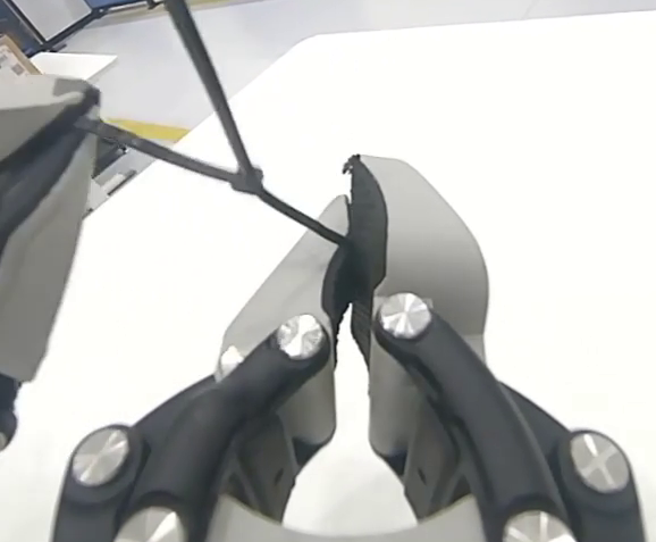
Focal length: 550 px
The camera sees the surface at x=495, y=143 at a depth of 34.8 cm.
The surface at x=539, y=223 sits 28.8 cm from the camera.
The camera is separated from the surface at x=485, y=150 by 34.7 cm.
